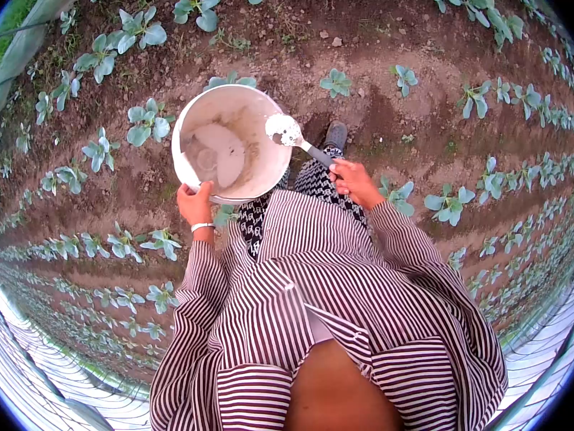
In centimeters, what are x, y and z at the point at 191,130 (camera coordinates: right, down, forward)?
(-35.5, -31.3, 72.0)

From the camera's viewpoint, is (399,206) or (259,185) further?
(399,206)

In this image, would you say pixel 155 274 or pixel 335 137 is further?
pixel 155 274

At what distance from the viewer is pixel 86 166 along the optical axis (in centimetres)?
102.3

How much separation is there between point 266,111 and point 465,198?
126.3 centimetres

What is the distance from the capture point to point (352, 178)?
44.1 cm

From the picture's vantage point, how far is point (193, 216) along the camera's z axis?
422mm

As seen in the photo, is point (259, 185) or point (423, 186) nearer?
point (259, 185)

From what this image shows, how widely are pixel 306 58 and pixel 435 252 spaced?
1.027 metres

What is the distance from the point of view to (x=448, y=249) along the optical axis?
137.6 cm

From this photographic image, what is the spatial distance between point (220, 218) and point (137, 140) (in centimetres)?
64.3

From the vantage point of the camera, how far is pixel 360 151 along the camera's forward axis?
114.6 cm

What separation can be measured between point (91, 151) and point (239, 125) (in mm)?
983

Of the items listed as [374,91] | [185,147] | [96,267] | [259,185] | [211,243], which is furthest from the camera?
[96,267]

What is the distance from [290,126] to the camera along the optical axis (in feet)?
1.684

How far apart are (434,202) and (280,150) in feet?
3.393

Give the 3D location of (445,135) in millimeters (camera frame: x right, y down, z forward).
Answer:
(999, -484, 1048)

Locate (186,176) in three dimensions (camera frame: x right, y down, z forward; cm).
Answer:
(-22.8, -8.8, 45.8)

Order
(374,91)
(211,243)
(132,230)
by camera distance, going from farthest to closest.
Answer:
(132,230), (374,91), (211,243)

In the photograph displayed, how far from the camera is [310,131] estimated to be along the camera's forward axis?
1.103m

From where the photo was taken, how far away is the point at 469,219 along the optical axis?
52.13 inches

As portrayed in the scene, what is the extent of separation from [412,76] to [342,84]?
0.389m

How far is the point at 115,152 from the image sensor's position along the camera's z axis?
101.9 cm
